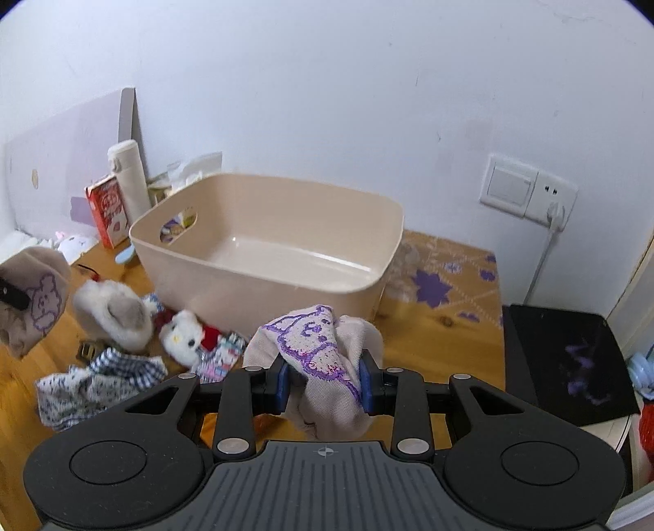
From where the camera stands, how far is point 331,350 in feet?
0.37

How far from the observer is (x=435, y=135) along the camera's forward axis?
16.34 inches

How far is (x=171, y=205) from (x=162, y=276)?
0.418 ft

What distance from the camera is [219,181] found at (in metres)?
0.41

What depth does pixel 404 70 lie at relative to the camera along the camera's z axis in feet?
1.21

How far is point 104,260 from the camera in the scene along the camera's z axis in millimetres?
417

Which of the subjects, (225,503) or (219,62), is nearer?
(225,503)

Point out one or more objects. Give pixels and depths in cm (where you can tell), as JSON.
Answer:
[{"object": "matching sock", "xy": [314, 351], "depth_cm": 11.3}, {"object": "kitty plush", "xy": [181, 337], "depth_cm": 26.6}, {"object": "white plush", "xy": [114, 314], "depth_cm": 24.3}, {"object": "beige bin", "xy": [245, 294], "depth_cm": 24.0}, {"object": "black slab", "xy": [568, 359]}]

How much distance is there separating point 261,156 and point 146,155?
341mm

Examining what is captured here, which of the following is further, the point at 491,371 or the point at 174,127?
the point at 174,127

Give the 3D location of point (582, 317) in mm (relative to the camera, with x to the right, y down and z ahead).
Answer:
(481, 67, 440)

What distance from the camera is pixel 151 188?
0.49 m

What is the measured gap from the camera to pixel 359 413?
0.10m

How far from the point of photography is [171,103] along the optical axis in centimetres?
50.1

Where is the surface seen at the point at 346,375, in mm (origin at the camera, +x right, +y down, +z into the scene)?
(5, 34, 106)

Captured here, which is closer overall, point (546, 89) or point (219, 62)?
point (546, 89)

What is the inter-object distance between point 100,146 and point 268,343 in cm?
80.6

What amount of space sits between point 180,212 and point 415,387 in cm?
38.9
